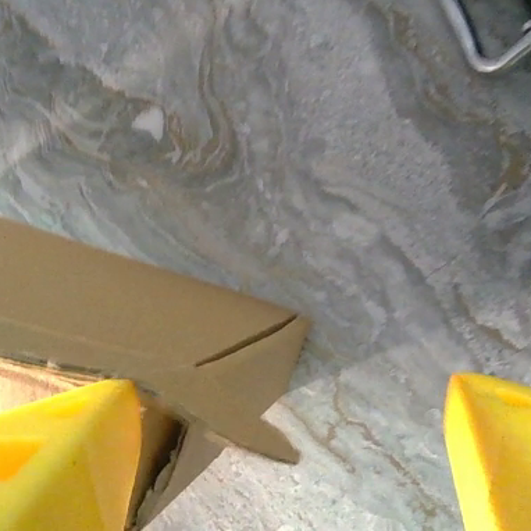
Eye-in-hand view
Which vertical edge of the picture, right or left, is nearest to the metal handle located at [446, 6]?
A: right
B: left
A
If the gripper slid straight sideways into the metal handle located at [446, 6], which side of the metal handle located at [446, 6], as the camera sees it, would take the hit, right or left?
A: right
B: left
B
